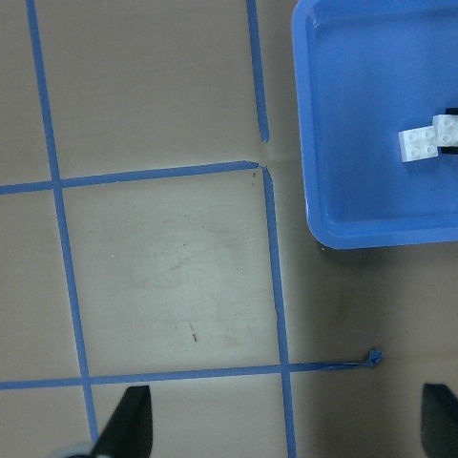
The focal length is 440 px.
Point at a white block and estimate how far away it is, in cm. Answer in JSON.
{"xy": [418, 142], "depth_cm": 45.6}
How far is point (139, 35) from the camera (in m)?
0.48
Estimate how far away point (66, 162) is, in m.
0.50
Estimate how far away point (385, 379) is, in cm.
51.2
